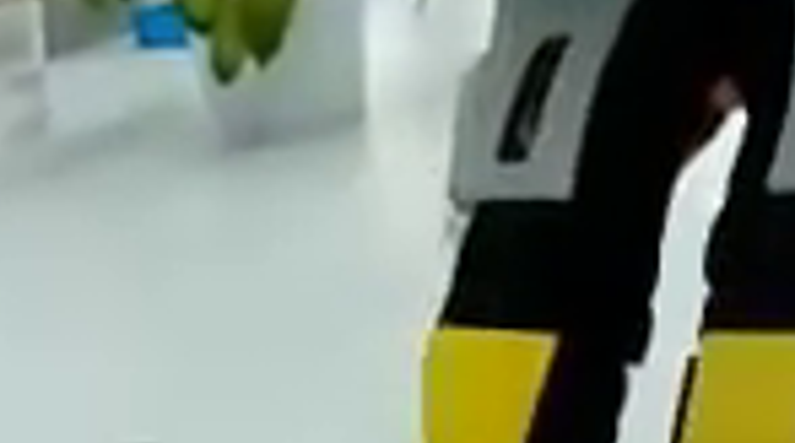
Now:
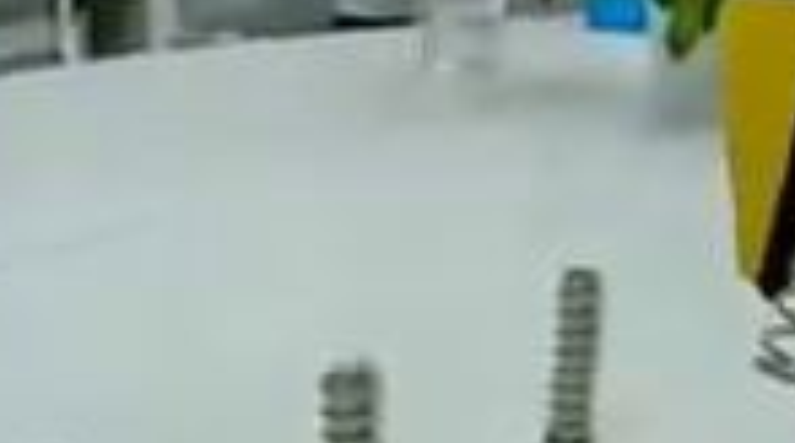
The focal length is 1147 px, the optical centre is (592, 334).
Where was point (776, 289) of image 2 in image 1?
moved
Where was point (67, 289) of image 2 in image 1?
out of view
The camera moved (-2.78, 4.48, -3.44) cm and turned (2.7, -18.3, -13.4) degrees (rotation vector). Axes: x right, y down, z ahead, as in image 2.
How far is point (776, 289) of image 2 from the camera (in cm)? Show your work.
Same point in image 1: it moved, so can't triangulate
Depth by eye ≈ 17.3 cm
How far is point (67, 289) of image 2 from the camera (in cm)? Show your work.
Same point in image 1: out of view, so can't triangulate
Depth by eye ≈ 47.5 cm
